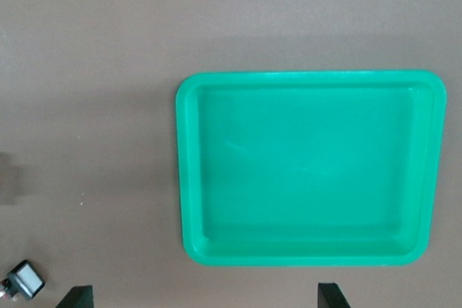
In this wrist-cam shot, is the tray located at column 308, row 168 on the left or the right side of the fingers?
Confirmed: right.
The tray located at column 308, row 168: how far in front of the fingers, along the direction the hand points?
About 35.2 cm along the axis.
